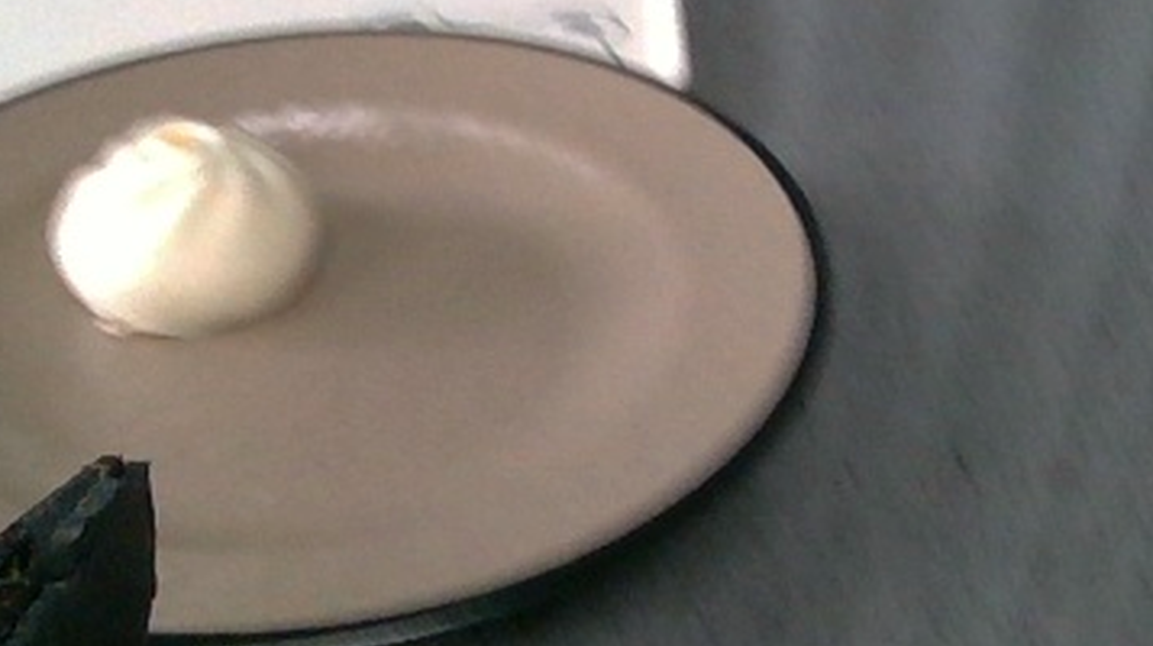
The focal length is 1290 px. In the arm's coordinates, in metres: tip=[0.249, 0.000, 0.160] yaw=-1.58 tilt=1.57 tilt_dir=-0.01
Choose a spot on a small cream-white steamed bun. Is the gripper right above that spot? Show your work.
Small cream-white steamed bun: pixel (182, 227)
Going straight down, the gripper lands: below the image
Offset right in the image ≈ -0.089 m
Offset up in the image ≈ 0.158 m
Image right, in the arm's axes = (cos(yaw), sin(yaw)) = (cos(-1.58), sin(-1.58)) = (-0.009, -1.000)
Image up, in the arm's axes = (-sin(yaw), cos(yaw)) = (1.000, -0.009)
Move = offset right × image right + offset up × image up = -0.089 × (-0.009, -1.000) + 0.158 × (1.000, -0.009) = (0.159, 0.088) m
New position = tip + move = (0.249, 0.000) + (0.159, 0.088) = (0.408, 0.088) m
Length of the move = √(0.159² + 0.088²) = 0.182 m
Lined up (within 0.02 m)? 0.182 ≥ 0.02, so no
